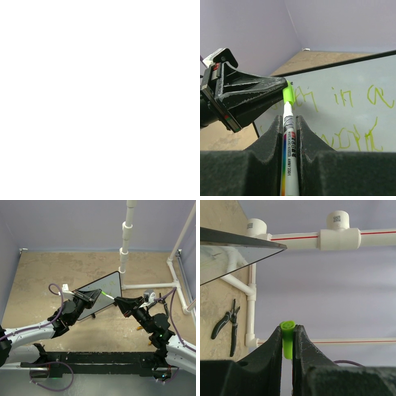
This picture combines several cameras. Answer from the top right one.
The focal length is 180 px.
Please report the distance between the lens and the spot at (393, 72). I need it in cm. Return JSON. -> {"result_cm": 24.2}
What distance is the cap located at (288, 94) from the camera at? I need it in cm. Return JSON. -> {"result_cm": 20.4}
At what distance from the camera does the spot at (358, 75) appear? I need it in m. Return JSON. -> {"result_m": 0.260}
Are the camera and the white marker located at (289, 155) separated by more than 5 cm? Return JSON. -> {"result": true}
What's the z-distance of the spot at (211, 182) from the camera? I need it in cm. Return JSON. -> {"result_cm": 3.0}
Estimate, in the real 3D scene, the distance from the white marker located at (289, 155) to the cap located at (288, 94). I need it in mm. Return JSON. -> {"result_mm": 111}
